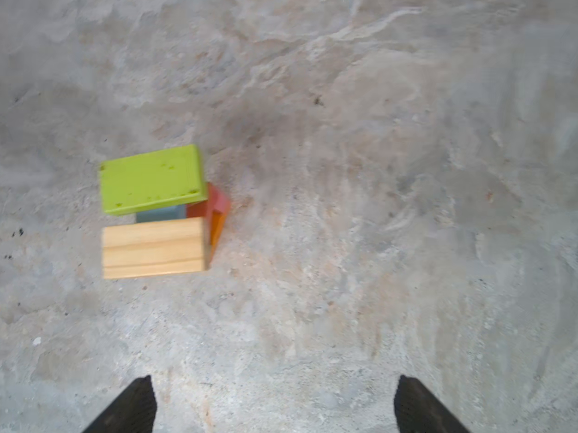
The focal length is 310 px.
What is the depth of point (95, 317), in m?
0.30
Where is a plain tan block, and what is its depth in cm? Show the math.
Position in the image: (167, 246)
Opposite edges: (102, 253), (208, 243)
Size in the image = √((208 - 102)² + (253 - 243)²) = 106 px
Real size ≈ 6.3 cm
Distance = focal length · real size / size in the image = 310 · 6.3 / 106 = 18.4 cm
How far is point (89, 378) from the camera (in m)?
0.30
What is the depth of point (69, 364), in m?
0.30
